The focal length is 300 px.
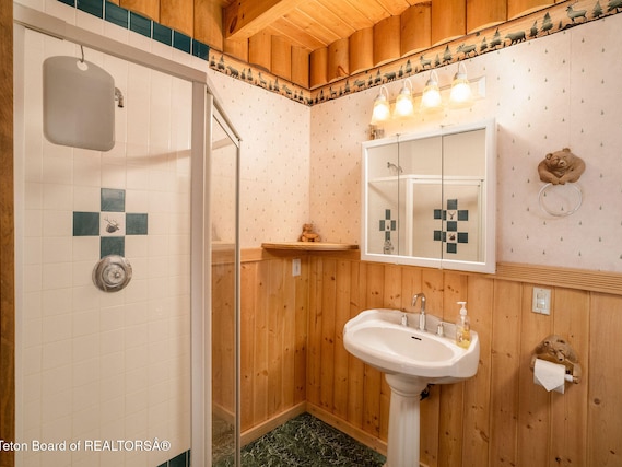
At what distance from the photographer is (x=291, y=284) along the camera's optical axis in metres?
2.12

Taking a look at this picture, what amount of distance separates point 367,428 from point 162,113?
216 cm

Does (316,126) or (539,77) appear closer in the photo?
(539,77)

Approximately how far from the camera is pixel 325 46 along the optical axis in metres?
2.10

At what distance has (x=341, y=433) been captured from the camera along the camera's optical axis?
2.02m

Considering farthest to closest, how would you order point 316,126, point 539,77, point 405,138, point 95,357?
point 316,126
point 405,138
point 539,77
point 95,357

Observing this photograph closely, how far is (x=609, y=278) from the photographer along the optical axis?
1.21m

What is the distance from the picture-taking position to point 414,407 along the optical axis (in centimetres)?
149

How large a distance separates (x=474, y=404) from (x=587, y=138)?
4.33 feet

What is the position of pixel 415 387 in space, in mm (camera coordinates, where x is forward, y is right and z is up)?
(1446, 501, -741)

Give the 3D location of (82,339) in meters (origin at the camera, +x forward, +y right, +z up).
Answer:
(1.13, -0.90, -0.41)

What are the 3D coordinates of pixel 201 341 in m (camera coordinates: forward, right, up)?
(0.85, -0.32, -0.31)

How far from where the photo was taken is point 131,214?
1.25 m

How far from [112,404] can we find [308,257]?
1.41 meters

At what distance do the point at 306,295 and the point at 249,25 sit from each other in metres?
1.73

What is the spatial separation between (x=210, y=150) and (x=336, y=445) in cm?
196

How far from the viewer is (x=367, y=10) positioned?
1.74 metres

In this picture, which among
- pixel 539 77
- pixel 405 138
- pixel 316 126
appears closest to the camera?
pixel 539 77

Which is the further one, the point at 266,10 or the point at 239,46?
the point at 239,46

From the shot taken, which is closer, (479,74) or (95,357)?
(95,357)

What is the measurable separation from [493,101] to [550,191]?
0.51 m

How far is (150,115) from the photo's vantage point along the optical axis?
129 cm

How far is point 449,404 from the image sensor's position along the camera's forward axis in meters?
1.61
